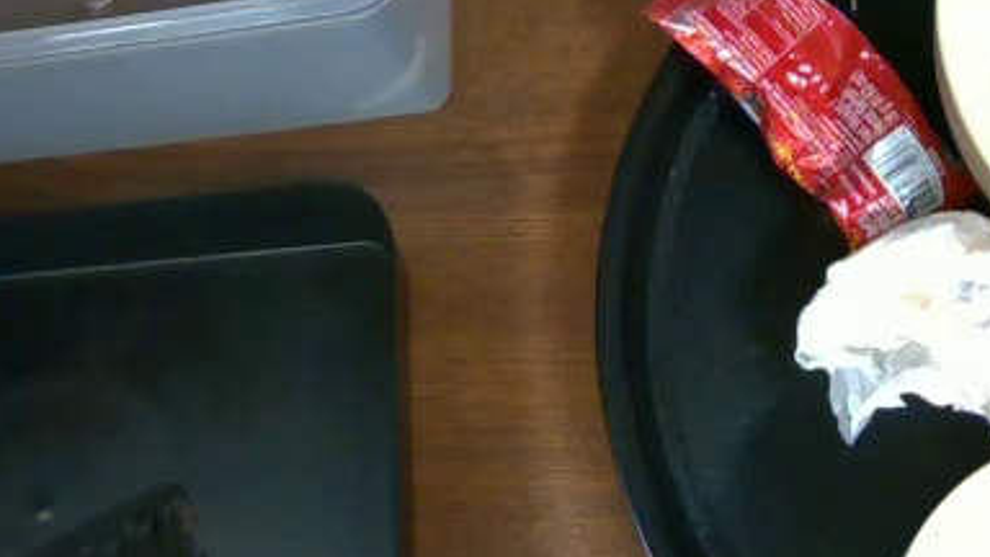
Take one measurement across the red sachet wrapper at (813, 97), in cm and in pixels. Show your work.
True size ≈ 4.6 cm
Edge pixels: (766, 139), (871, 47)
Size in pixels = √((871 − 766)² + (139 − 47)²) = 140 px
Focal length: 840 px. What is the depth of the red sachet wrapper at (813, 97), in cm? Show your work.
Distance = focal length × true size / size in pixels = 840 × 4.6 / 140 = 27.6 cm
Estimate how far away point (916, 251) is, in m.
0.251
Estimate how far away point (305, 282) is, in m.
0.296
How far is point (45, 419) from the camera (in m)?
0.287
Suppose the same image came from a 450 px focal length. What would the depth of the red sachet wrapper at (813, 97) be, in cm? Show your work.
Distance = focal length × true size / size in pixels = 450 × 4.6 / 140 = 14.8 cm
